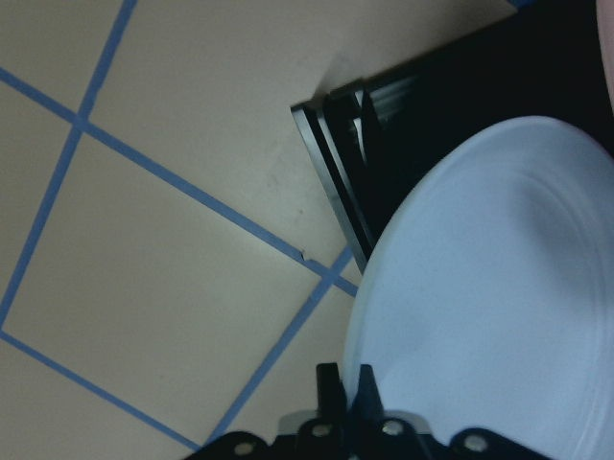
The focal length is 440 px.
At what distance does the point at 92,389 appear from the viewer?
450 mm

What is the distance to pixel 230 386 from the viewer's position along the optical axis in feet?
1.417

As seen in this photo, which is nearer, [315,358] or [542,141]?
[542,141]

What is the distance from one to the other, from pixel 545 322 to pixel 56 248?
38.7cm

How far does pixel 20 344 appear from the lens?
0.438 meters

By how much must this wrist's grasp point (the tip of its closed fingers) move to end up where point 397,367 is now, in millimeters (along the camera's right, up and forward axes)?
(27, -3, 39)

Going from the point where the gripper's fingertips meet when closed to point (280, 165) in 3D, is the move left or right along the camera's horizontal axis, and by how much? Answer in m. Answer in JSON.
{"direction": "left", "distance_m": 0.035}

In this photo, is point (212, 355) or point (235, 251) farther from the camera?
point (212, 355)

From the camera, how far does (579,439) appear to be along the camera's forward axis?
9.26 inches

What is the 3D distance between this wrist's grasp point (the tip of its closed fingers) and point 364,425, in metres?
0.041

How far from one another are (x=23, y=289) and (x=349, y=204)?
318 mm

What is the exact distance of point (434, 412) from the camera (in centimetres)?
21.0

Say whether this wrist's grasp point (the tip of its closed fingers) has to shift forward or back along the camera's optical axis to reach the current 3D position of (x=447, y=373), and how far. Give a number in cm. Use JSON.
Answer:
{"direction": "forward", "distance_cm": 5.5}

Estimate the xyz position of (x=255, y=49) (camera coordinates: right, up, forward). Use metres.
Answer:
(-0.039, 0.132, 0.321)

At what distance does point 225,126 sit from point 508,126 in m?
0.220

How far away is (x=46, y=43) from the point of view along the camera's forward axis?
13.13 inches

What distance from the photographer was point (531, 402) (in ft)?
0.781

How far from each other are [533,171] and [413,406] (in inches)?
4.84

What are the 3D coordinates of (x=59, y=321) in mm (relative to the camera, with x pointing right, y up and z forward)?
(-239, -86, 424)

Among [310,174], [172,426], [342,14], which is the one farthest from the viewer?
[172,426]

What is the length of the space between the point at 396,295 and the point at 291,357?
0.797 ft

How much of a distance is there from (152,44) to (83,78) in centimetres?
6.2

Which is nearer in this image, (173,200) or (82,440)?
(173,200)

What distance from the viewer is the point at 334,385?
14.0 cm

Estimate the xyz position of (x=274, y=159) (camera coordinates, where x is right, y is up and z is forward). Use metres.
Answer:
(-0.027, 0.057, 0.348)

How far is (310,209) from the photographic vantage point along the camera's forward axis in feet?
1.181

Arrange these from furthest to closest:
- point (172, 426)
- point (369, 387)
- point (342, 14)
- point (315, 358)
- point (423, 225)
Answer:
point (172, 426)
point (315, 358)
point (342, 14)
point (423, 225)
point (369, 387)
